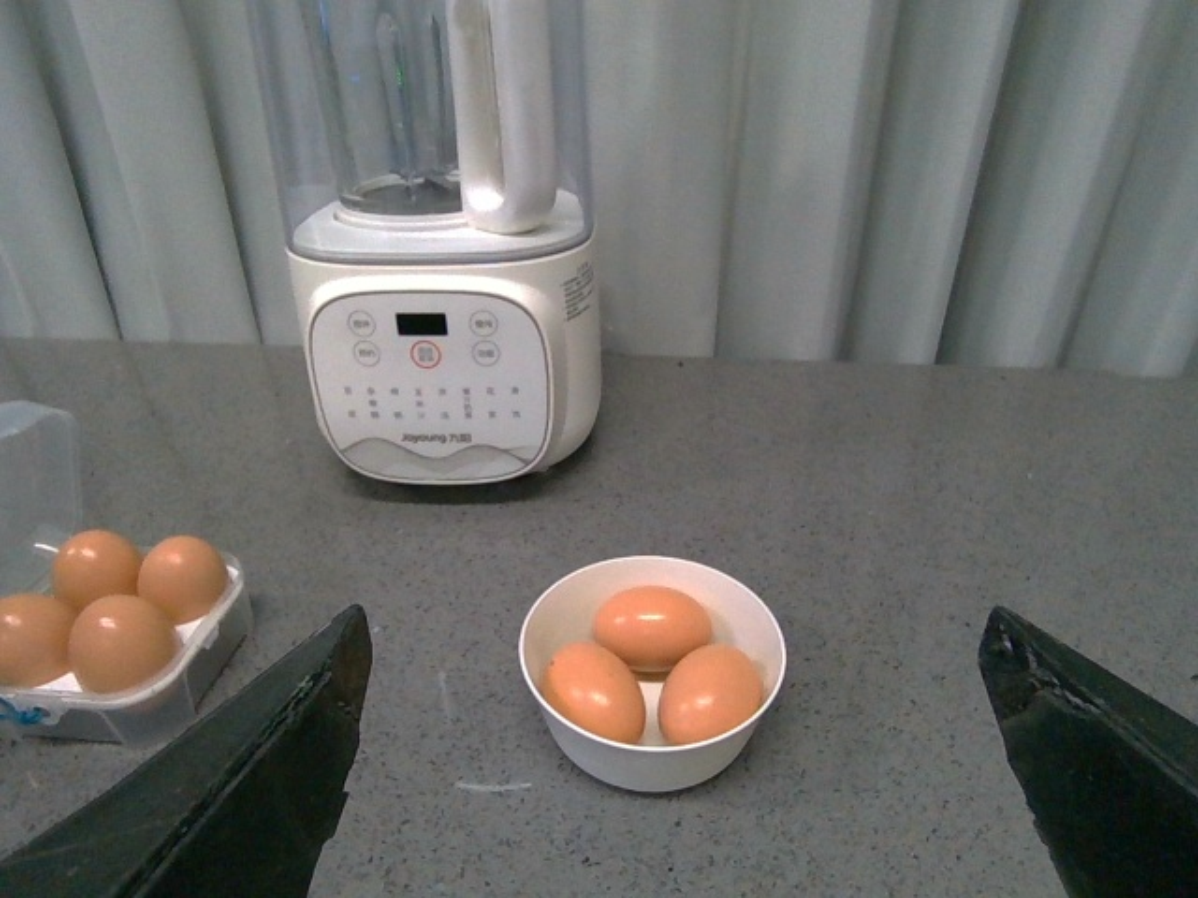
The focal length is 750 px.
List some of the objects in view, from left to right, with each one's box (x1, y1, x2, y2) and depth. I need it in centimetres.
1. brown egg: [0, 593, 75, 688], 34.0 cm
2. grey curtain: [0, 0, 1198, 376], 64.7 cm
3. brown egg: [51, 529, 142, 612], 37.4 cm
4. brown egg: [67, 595, 182, 694], 32.9 cm
5. brown egg: [137, 535, 228, 625], 37.0 cm
6. white blender: [253, 0, 601, 485], 52.2 cm
7. white bowl: [519, 556, 786, 793], 36.6 cm
8. brown egg: [541, 642, 646, 743], 32.0 cm
9. brown egg: [593, 586, 713, 674], 35.8 cm
10. brown egg: [659, 644, 764, 745], 31.7 cm

